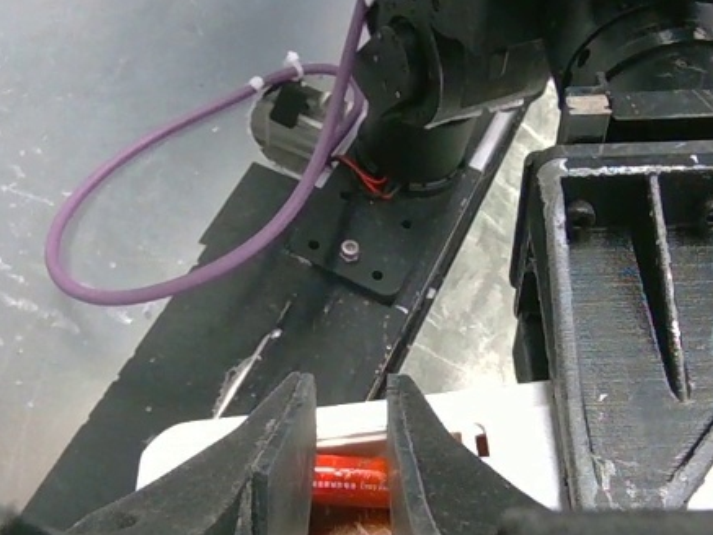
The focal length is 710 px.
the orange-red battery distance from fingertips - 1.7 cm
